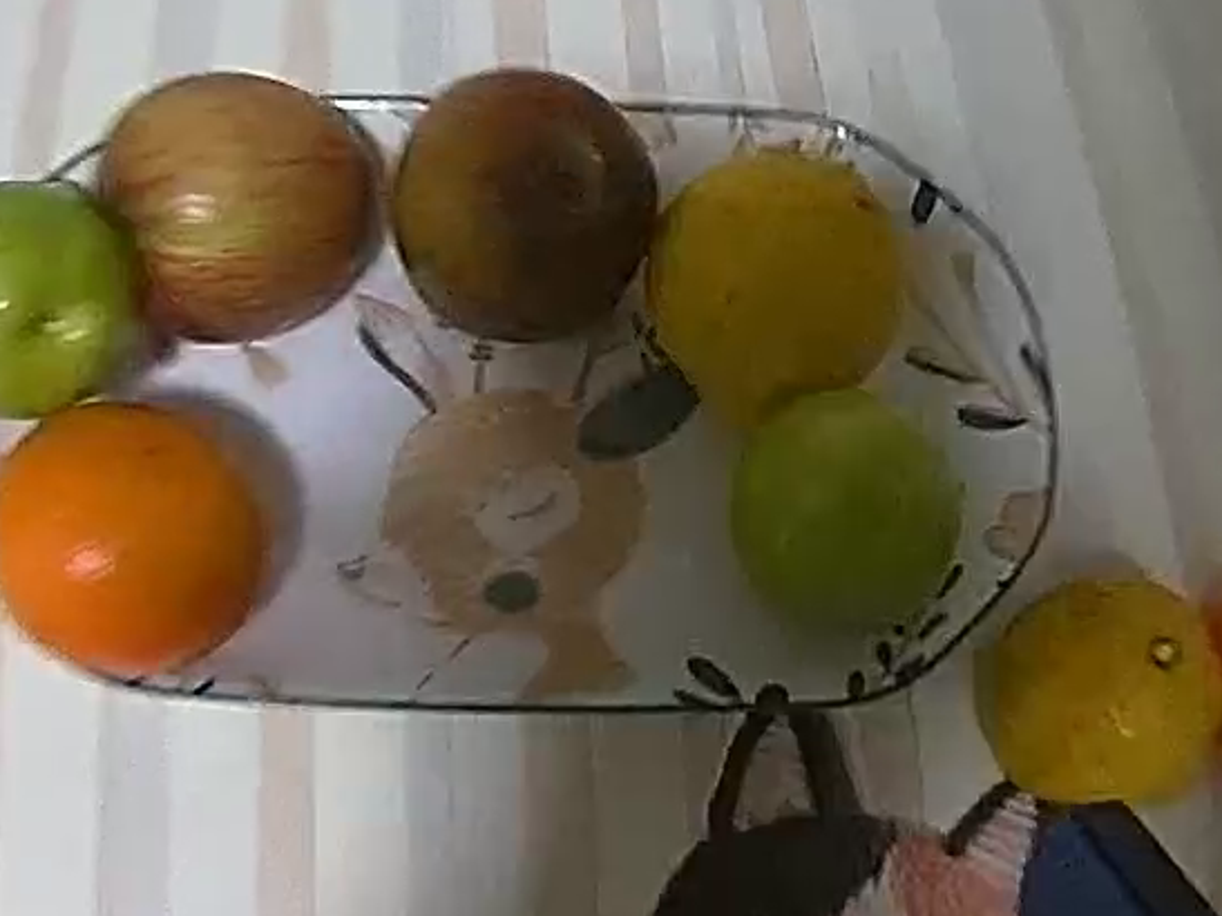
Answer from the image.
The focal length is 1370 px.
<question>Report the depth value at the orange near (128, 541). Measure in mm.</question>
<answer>274</answer>
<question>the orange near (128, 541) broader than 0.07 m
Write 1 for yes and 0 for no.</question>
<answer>0</answer>
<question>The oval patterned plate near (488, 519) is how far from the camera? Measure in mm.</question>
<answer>332</answer>
